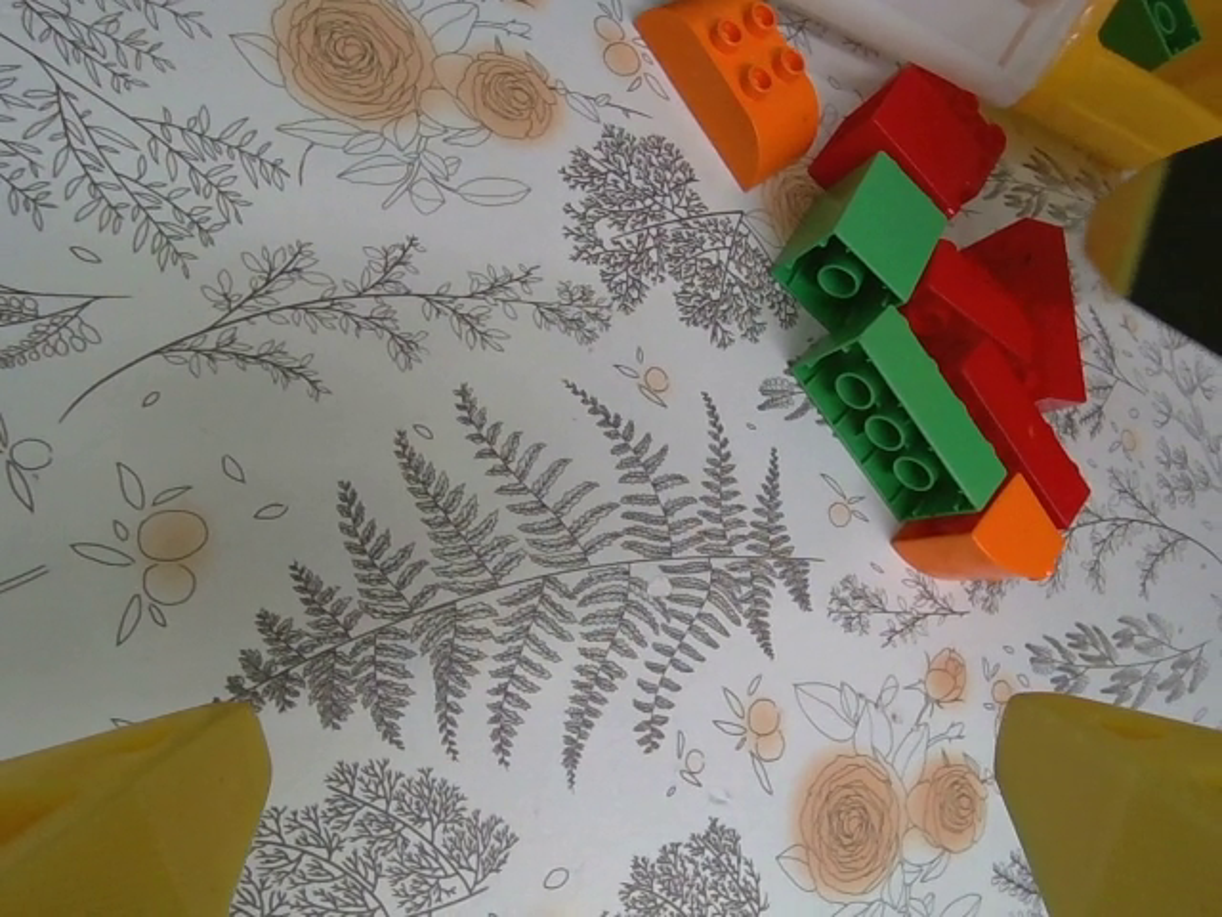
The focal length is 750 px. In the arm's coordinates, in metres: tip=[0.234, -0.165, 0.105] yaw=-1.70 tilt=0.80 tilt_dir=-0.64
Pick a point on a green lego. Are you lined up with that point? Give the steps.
Green lego: at (871, 381)
Spot straight below the gripper: (454, 686)
Error right in the image ≈ 0.113 m
Error up in the image ≈ 0.082 m
Image right, in the arm's axes = (cos(yaw), sin(yaw)) = (cos(-1.70), sin(-1.70)) = (-0.129, -0.992)
Image up, in the arm's axes = (-sin(yaw), cos(yaw)) = (0.992, -0.129)
Move = error right * image right + error up * image up = 0.113 * (-0.129, -0.992) + 0.082 * (0.992, -0.129) = (0.067, -0.123) m
New position = tip + move = (0.234, -0.165) + (0.067, -0.123) = (0.301, -0.288) m
Distance to move = sqrt(0.067^2 + (-0.123)^2) = 0.140 m
Lined up (within 0.02 m)? 0.140 >= 0.02, so no
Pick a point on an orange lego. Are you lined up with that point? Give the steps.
Orange lego: at (745, 85)
Spot straight below the gripper: (454, 686)
Error right in the image ≈ 0.074 m
Error up in the image ≈ 0.170 m
Image right, in the arm's axes = (cos(yaw), sin(yaw)) = (cos(-1.70), sin(-1.70)) = (-0.129, -0.992)
Image up, in the arm's axes = (-sin(yaw), cos(yaw)) = (0.992, -0.129)
Move = error right * image right + error up * image up = 0.074 * (-0.129, -0.992) + 0.170 * (0.992, -0.129) = (0.159, -0.095) m
New position = tip + move = (0.234, -0.165) + (0.159, -0.095) = (0.393, -0.260) m
Distance to move = sqrt(0.159^2 + (-0.095)^2) = 0.185 m
Lined up (within 0.02 m)? 0.185 >= 0.02, so no
